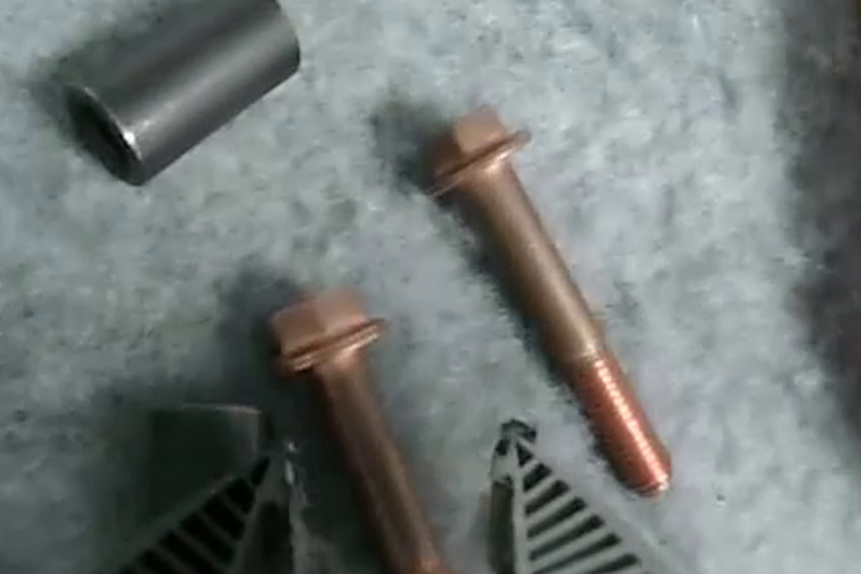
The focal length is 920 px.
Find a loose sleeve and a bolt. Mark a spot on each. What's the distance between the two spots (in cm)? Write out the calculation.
Loose sleeve: at (186, 80), depth ≈ 13.7 cm
Bolt: at (385, 505), depth ≈ 14.2 cm
Difference across the image ≈ 7.1 cm
Depth difference = 14.2 − 13.7 = 0.5 cm
Distance = √(difference across the image² + depth difference²) = √(7.1² + 0.5²) = 7.1 cm
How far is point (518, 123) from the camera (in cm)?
17.3
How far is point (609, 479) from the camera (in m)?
0.166
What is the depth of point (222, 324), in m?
0.147
